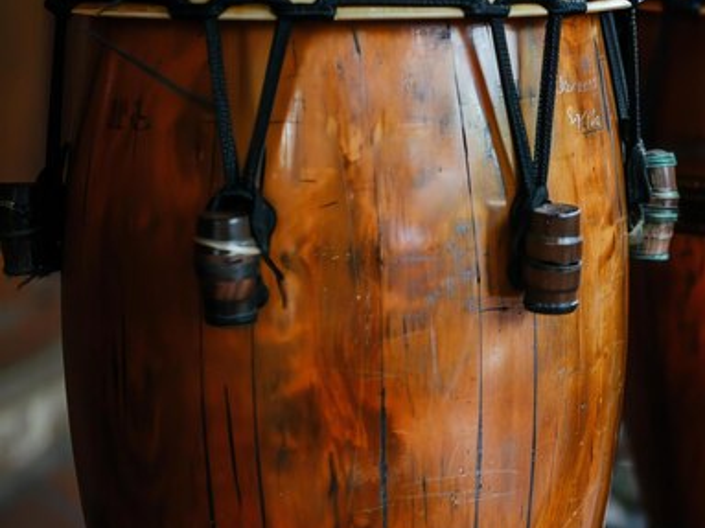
For my lab report, what is the width of the hanging black cord tassel at x=240, y=201?
A: 150 mm
B: 324 mm
C: 32 mm
D: 69 mm
C

Please report the distance between the lens and the hanging black cord tassel at x=240, y=201.
A: 1184 mm
B: 475 mm
C: 750 mm
D: 301 mm
A

Check the length of the hanging black cord tassel at x=240, y=201.
A: 59 mm
B: 157 mm
C: 96 mm
D: 36 mm
B

